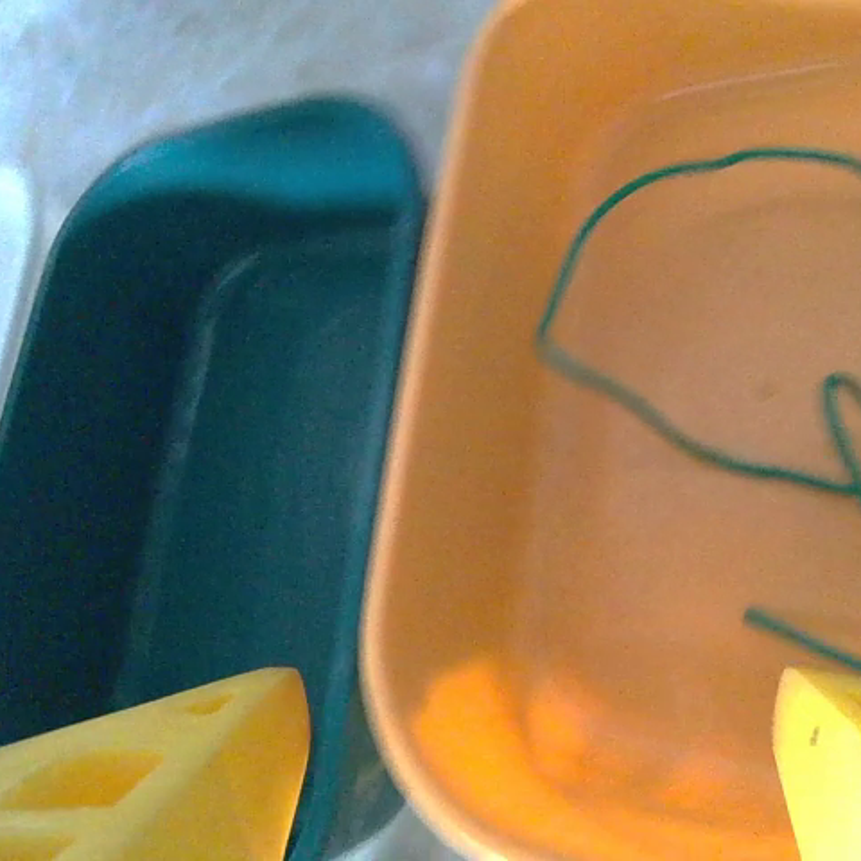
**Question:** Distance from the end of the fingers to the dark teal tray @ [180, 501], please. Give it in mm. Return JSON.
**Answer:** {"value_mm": 246}

